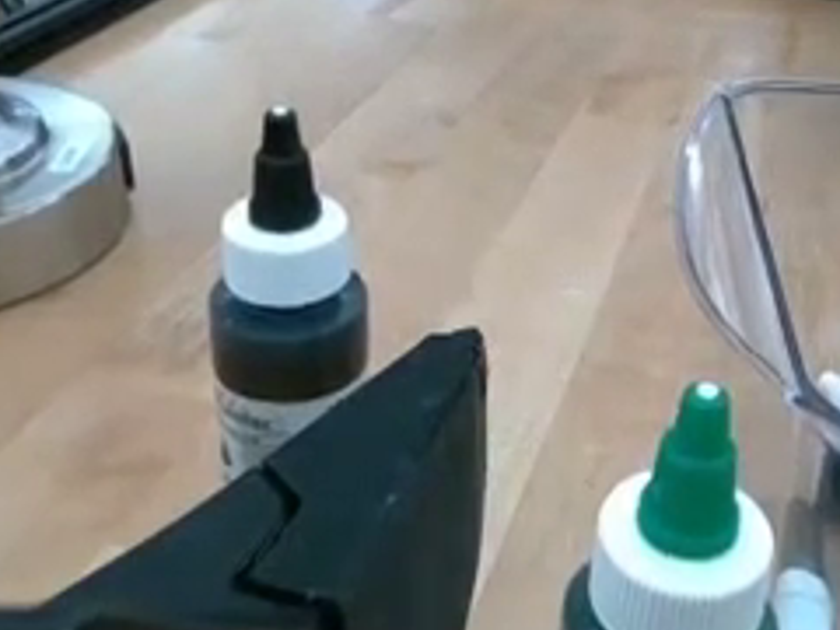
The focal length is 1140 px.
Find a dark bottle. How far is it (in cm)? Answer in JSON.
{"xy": [288, 306], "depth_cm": 24.3}
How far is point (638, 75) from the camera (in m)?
0.579
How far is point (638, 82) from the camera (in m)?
0.569
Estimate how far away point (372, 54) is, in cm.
57.8
